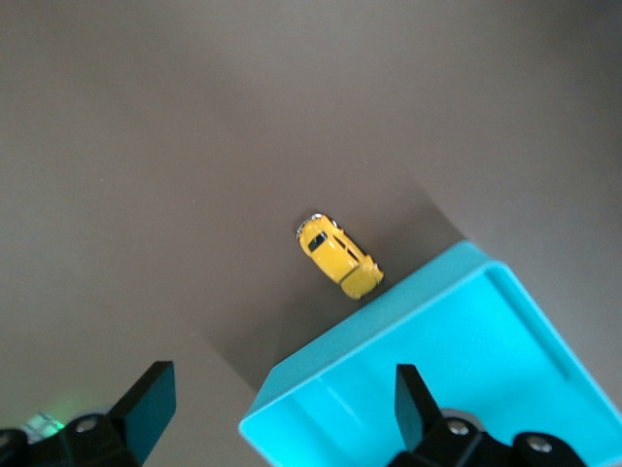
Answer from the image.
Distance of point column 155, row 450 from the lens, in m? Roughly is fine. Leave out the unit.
0.56
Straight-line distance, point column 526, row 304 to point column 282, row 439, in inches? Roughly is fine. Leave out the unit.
12
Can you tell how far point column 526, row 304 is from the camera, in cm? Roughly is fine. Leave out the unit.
34
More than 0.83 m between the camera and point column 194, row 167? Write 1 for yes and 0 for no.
0
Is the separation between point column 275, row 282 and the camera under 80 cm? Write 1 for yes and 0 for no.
1
